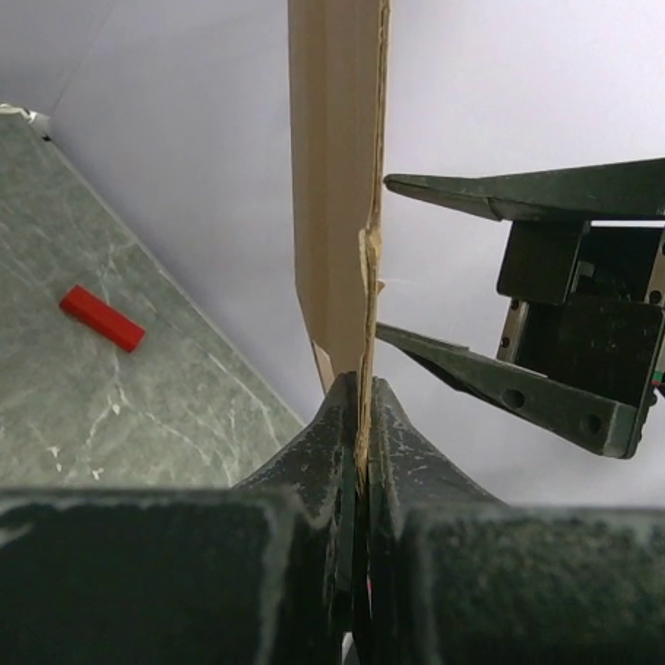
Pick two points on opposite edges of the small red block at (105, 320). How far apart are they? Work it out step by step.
Physical size ~ 8.5 cm
Opposite edges: (68, 295), (138, 342)
Apparent size = sqrt((138 - 68)**2 + (342 - 295)**2) = 84 px
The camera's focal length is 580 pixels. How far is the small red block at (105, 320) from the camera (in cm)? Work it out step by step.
Distance from the camera = focal length * physical size / apparent size = 580 * 8.5 / 84 = 58.7 cm
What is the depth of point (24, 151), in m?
0.687
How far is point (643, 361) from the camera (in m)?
0.210
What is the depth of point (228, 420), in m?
0.660
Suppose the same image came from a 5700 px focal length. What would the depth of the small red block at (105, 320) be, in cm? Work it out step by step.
Distance from the camera = focal length * physical size / apparent size = 5700 * 8.5 / 84 = 576.8 cm
